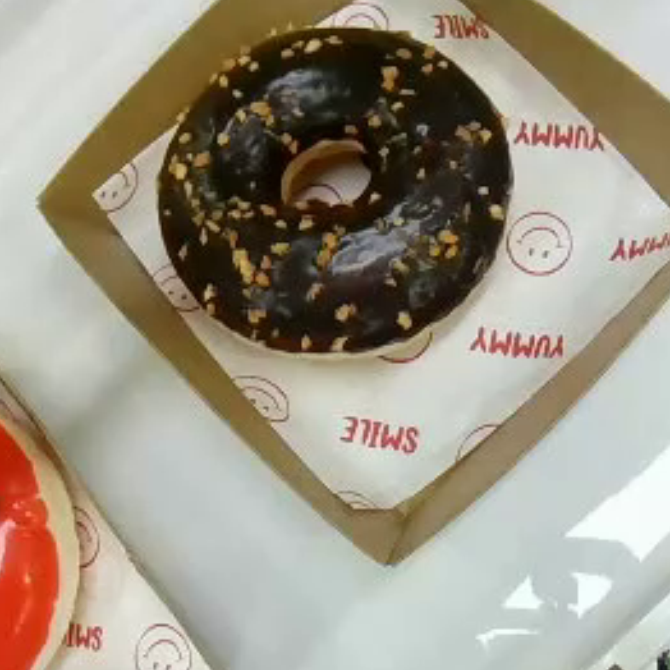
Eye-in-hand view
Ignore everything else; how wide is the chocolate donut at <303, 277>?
~9.1 centimetres.

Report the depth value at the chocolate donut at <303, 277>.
~22.3 centimetres.

